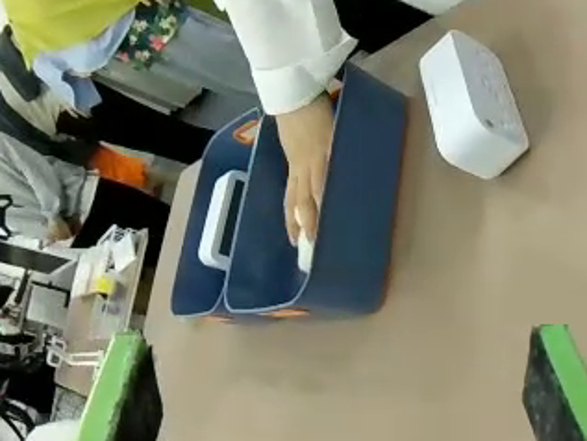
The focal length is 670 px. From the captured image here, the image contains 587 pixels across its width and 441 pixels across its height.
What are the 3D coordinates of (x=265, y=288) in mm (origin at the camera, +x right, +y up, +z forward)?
(-35, -83, 818)

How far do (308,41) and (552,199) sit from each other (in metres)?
0.27

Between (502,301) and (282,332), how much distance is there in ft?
1.23

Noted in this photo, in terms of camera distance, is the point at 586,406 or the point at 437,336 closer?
the point at 586,406

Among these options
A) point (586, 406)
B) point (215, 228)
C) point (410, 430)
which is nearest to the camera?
point (586, 406)

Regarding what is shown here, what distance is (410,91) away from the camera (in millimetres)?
751

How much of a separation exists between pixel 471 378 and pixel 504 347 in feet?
0.14

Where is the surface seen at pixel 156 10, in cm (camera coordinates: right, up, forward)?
(-49.7, 72.6, 225.1)

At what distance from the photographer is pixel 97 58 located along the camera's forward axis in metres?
2.29

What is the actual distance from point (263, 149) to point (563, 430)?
2.492 ft

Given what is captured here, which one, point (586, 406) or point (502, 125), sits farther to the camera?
point (502, 125)

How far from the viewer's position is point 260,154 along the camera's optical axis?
850mm

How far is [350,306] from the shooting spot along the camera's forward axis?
0.67 meters

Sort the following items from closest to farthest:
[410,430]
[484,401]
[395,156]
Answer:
[484,401], [410,430], [395,156]

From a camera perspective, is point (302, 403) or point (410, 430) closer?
point (410, 430)

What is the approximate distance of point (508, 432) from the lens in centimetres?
48.4

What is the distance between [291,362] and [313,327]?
58 millimetres

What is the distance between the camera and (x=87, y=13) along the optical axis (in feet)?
7.32

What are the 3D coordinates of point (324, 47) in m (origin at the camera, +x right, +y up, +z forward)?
(0.028, 0.165, 0.627)

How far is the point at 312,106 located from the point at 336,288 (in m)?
0.18

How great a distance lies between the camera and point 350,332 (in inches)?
28.16

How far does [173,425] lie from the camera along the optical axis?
3.594 feet

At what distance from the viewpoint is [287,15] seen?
61.5 centimetres
